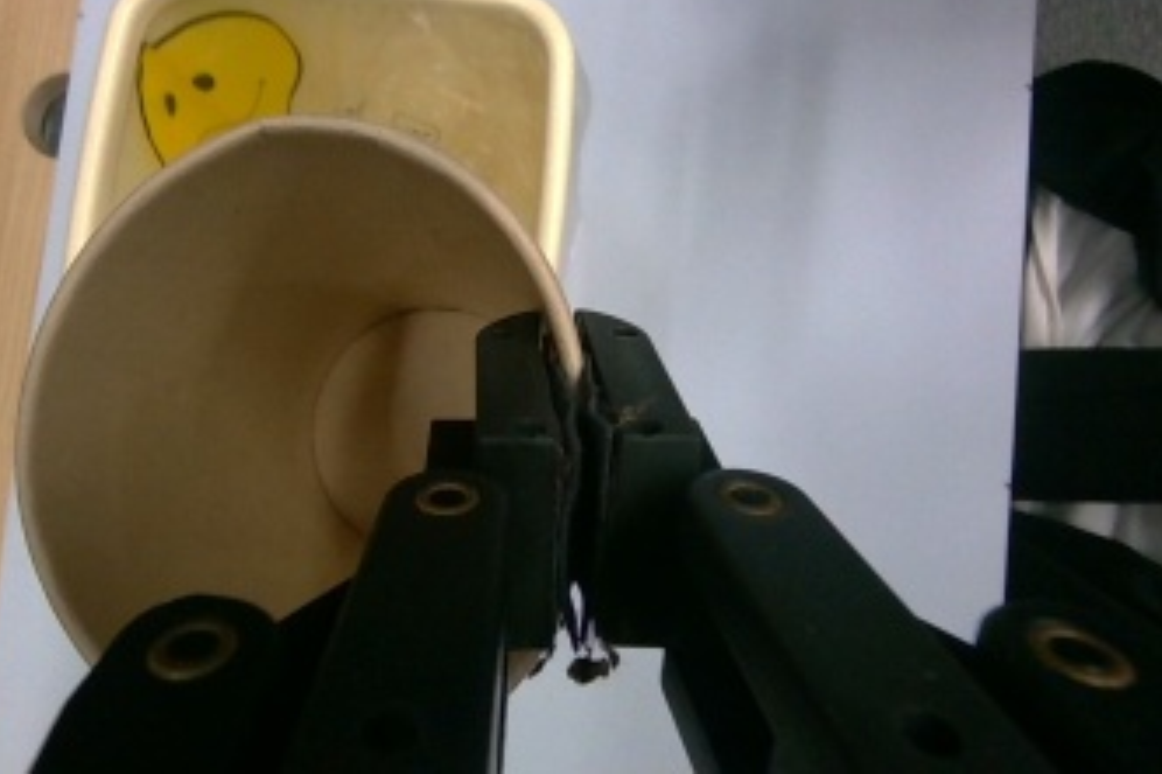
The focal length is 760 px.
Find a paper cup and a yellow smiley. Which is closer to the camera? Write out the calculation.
Paper cup: pixel (285, 292), depth ≈ 16.5 cm
Yellow smiley: pixel (222, 68), depth ≈ 28.4 cm
Depths: 16.5 < 28.4
Closer: paper cup
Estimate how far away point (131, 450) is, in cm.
13.1
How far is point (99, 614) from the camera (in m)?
0.105
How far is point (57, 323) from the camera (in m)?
0.104
